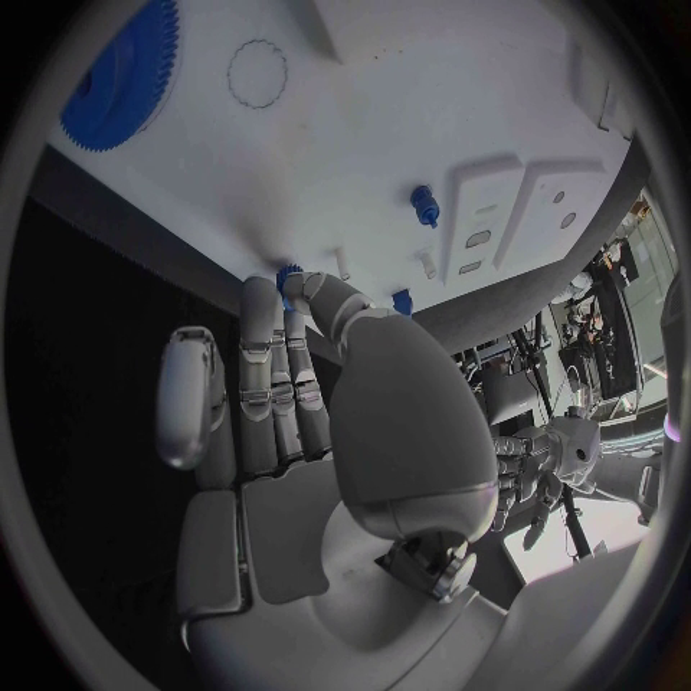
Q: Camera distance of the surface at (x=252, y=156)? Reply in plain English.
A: From the viewpoint of this photo, the surface at (x=252, y=156) is 6cm away.
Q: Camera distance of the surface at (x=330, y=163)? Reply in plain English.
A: From the viewpoint of this photo, the surface at (x=330, y=163) is 8cm away.
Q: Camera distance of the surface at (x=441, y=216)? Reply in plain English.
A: From the viewpoint of this photo, the surface at (x=441, y=216) is 11cm away.
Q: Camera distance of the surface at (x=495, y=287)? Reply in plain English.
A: From the viewpoint of this photo, the surface at (x=495, y=287) is 23cm away.
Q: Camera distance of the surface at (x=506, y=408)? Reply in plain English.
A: From the viewpoint of this photo, the surface at (x=506, y=408) is 108cm away.
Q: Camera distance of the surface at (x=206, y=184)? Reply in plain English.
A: From the viewpoint of this photo, the surface at (x=206, y=184) is 7cm away.
